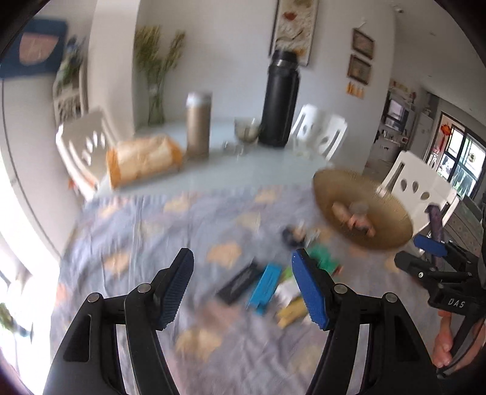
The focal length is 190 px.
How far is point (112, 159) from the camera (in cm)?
36.4
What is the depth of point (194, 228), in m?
0.32
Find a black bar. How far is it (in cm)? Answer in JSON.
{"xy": [240, 283], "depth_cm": 23.8}
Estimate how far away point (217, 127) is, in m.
0.83
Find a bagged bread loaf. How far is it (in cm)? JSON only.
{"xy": [143, 161], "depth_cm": 39.2}
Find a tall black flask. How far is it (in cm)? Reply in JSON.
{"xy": [279, 100], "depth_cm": 56.8}
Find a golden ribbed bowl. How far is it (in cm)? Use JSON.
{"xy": [361, 210], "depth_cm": 38.1}
